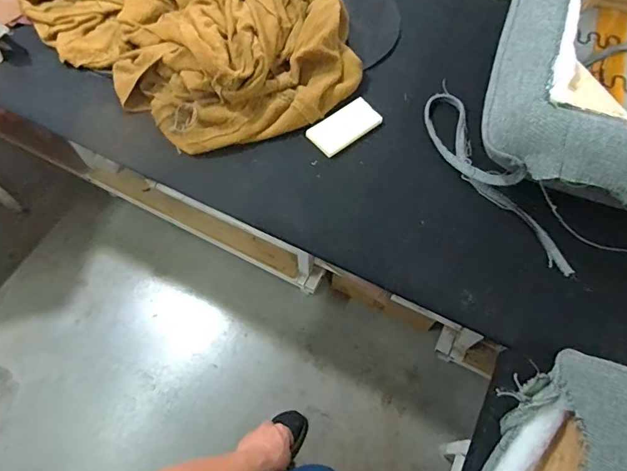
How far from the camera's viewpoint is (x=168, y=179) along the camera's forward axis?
1039 millimetres

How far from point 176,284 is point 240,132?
2.710ft

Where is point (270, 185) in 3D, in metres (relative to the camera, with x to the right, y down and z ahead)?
(-0.103, -0.120, 1.022)

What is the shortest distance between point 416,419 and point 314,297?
1.706 feet

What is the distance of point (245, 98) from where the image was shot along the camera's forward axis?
40.29 inches

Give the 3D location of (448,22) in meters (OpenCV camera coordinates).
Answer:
(0.364, -0.579, 1.184)

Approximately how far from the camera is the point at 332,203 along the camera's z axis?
1.008m

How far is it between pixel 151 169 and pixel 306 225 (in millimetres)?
406

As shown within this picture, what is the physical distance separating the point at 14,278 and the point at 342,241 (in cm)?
142.3

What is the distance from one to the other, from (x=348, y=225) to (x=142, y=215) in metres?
1.064

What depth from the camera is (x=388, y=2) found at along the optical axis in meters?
1.233

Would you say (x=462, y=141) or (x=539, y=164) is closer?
(x=539, y=164)

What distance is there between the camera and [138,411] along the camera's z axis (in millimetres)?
1443

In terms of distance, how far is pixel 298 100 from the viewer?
1.033 meters

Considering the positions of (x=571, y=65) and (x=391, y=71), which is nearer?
(x=571, y=65)

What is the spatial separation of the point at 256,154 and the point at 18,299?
4.105 feet

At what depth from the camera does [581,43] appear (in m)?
1.042

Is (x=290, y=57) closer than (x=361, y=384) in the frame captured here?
Yes

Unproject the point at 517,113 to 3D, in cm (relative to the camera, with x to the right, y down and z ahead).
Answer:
(34.7, -20.9, 75.4)

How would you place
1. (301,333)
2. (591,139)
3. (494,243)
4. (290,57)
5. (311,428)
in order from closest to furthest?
(591,139) < (494,243) < (290,57) < (311,428) < (301,333)

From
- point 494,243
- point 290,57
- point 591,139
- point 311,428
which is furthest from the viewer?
point 311,428

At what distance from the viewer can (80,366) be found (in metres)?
1.496

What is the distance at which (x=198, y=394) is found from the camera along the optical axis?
1468 millimetres
